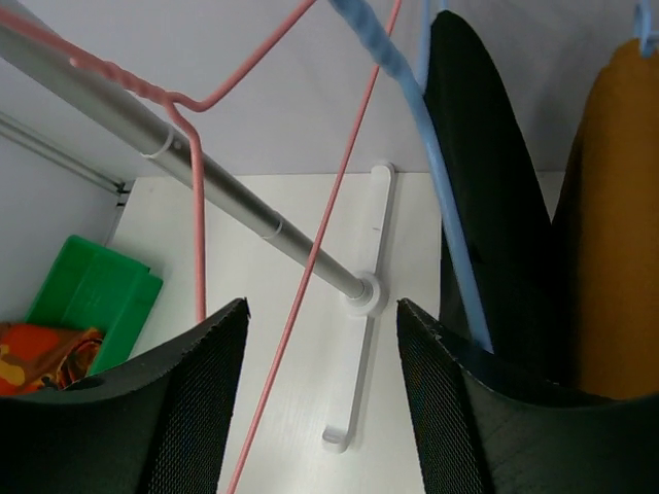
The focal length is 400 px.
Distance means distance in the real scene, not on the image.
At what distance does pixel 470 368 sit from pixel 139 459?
65mm

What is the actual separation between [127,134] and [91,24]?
0.334 metres

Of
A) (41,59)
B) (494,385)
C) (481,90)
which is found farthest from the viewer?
(481,90)

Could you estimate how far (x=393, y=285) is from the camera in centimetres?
51.7

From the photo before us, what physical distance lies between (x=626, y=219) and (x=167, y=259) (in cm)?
68.0

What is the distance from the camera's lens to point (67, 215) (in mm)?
814

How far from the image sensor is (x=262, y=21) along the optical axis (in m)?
0.365

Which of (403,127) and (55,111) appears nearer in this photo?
(403,127)

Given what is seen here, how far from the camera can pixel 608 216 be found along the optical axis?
0.636 feet

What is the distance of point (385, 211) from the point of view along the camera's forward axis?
1.771ft

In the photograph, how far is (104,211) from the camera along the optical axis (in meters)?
0.882

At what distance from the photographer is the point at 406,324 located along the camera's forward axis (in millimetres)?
133

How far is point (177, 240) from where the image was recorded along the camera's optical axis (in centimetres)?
72.0

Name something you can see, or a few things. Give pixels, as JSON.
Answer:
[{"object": "blue hanger", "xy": [438, 185]}, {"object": "empty pink hanger", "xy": [326, 217]}, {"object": "black trousers", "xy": [485, 195]}]

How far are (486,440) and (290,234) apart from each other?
0.860 feet

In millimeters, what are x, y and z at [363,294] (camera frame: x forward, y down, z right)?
(490, 54, 42)

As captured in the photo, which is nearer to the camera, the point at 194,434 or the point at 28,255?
the point at 194,434

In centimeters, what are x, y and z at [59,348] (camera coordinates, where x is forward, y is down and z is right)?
(68.8, 16.9, -46.6)
